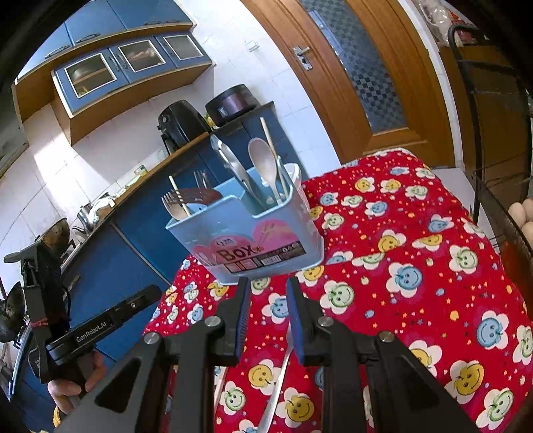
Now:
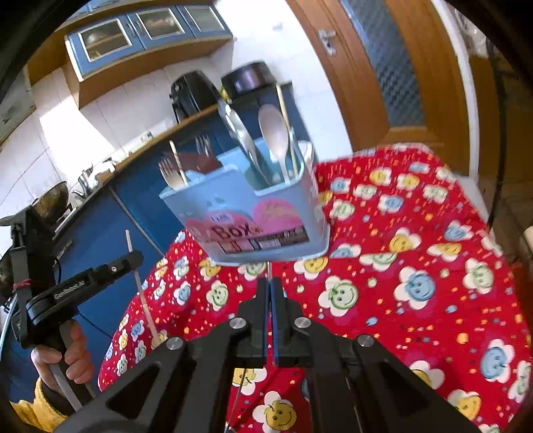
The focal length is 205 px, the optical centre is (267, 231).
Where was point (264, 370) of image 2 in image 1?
[280, 370]
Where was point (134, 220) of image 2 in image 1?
[137, 251]
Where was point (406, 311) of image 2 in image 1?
[399, 300]
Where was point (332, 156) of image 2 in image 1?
[319, 170]
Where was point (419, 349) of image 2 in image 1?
[415, 331]
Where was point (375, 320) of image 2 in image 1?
[372, 312]
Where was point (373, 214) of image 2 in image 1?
[361, 220]
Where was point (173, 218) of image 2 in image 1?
[176, 247]
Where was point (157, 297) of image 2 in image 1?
[171, 321]
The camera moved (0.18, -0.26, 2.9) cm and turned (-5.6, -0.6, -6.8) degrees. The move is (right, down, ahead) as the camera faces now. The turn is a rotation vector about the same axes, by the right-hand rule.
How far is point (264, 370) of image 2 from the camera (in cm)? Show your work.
Same point in image 1: (280, 370)
Lens distortion: too large to triangulate
Estimated depth ~ 15.4 cm
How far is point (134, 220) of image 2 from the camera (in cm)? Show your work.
Same point in image 1: (137, 251)
Lens distortion: too large to triangulate
Estimated depth ~ 57.5 cm
